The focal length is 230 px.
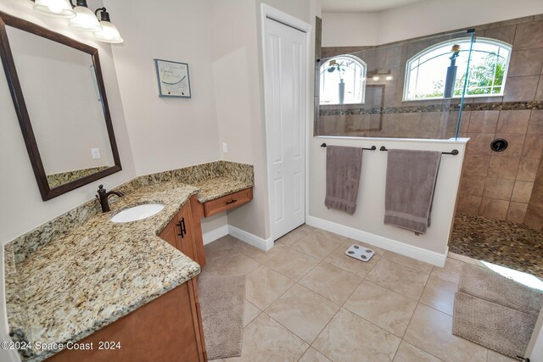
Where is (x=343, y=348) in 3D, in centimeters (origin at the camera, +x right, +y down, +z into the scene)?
(46, 108, 151)

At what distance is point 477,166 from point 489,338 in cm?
253

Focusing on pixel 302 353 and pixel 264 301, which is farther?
pixel 264 301

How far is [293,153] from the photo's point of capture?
2.74 metres

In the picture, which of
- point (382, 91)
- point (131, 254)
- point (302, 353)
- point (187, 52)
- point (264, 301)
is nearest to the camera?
point (131, 254)

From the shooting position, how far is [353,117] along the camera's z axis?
2.90 meters

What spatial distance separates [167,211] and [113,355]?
877 millimetres

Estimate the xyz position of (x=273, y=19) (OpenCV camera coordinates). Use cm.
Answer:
(2, -152, 219)

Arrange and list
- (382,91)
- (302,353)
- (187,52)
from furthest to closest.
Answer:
(382,91) → (187,52) → (302,353)

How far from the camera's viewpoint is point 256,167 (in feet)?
7.94

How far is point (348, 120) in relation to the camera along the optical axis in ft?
9.50

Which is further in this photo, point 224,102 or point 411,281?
point 224,102

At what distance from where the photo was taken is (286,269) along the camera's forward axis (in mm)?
2299

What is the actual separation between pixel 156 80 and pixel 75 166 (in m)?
1.07

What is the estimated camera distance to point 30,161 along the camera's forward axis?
1148mm

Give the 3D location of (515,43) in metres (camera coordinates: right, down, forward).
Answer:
(2.84, -1.60, 2.72)

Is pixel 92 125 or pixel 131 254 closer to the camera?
pixel 131 254

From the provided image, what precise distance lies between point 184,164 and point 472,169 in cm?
380

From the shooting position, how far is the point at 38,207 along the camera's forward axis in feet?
3.87

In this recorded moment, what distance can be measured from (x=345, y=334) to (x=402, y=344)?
0.35m

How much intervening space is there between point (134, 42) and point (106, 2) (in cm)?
29

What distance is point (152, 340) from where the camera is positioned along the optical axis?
36.4 inches

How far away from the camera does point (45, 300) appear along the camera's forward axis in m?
0.82
